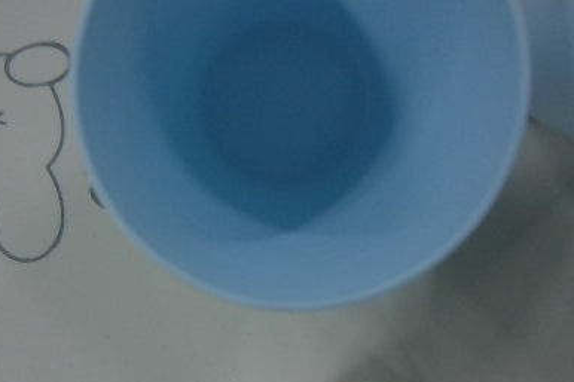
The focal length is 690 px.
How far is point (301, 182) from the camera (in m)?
0.20
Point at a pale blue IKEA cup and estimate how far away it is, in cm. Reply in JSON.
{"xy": [302, 58], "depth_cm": 19.5}
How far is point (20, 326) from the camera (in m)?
0.21
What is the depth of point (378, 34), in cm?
16.9
